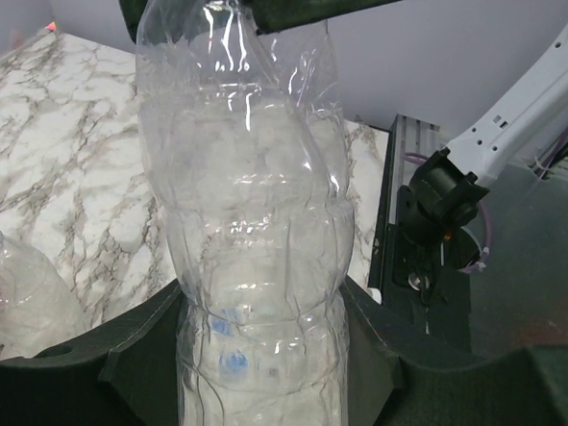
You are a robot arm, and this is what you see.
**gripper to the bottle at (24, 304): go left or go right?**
left

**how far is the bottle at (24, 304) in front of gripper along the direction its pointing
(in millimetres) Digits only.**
59

